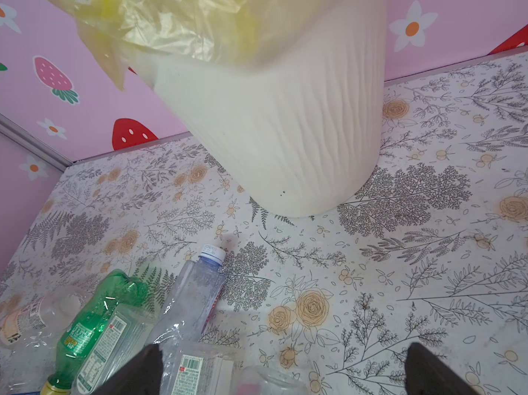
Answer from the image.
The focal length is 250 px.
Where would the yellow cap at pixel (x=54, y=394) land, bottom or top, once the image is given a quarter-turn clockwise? Top.
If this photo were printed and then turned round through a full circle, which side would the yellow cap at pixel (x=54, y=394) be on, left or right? Left.
